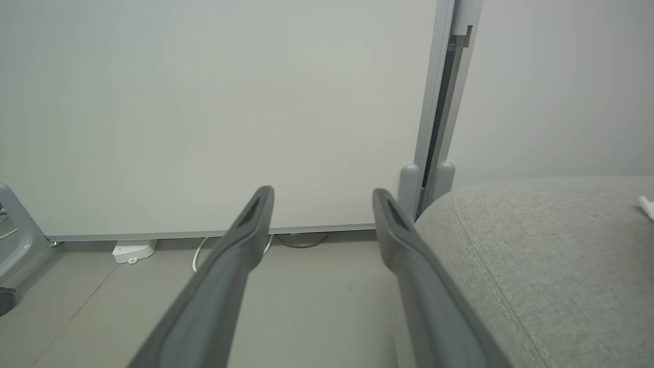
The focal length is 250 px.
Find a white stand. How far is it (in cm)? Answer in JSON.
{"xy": [133, 251], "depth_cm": 63.7}
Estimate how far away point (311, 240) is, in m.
0.685
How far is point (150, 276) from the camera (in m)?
0.602
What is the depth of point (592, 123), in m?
0.501
